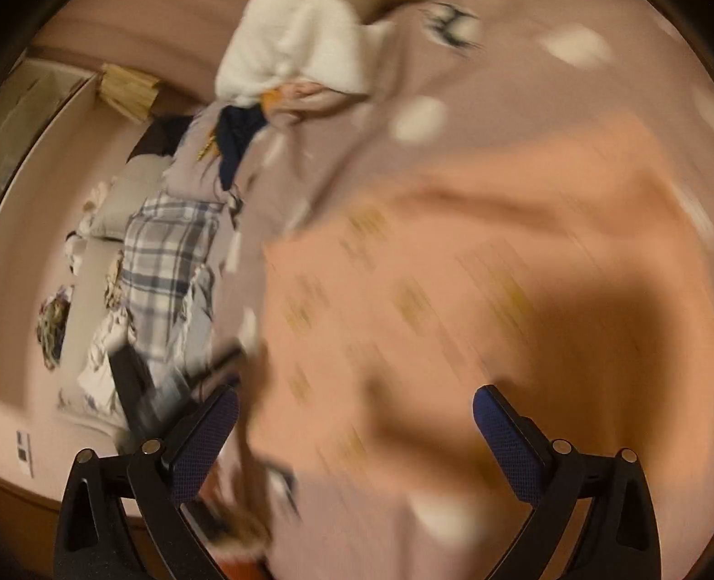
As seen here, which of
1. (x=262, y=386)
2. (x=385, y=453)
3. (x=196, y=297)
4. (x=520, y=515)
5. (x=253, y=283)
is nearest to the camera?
(x=520, y=515)

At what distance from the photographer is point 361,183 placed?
0.784 ft

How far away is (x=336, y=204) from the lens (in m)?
0.259

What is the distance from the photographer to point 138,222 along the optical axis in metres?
0.619

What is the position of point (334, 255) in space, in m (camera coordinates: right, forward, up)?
(-0.016, 0.199, 0.024)

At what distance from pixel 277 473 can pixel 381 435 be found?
10.9cm

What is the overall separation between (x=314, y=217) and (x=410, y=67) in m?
0.214

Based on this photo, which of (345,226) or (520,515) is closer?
(520,515)

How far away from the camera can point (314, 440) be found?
15.5 cm

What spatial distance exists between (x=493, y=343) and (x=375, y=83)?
328 mm

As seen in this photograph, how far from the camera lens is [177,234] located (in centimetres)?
62.8

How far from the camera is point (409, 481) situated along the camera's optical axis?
0.102m

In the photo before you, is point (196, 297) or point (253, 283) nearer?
point (253, 283)

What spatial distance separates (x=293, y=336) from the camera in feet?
0.686

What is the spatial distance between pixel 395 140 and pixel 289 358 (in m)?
0.203

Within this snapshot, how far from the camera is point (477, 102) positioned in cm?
16.5

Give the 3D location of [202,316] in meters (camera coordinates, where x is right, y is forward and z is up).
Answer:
(-0.301, 0.490, -0.049)

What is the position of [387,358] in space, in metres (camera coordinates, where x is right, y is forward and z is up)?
(0.015, 0.138, -0.034)

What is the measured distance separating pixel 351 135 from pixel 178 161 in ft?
2.090

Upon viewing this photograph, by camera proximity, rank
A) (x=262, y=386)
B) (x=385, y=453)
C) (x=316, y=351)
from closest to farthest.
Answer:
1. (x=385, y=453)
2. (x=316, y=351)
3. (x=262, y=386)

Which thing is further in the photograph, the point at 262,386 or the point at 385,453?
the point at 262,386

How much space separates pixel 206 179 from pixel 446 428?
2.612 feet

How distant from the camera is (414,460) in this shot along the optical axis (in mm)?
106
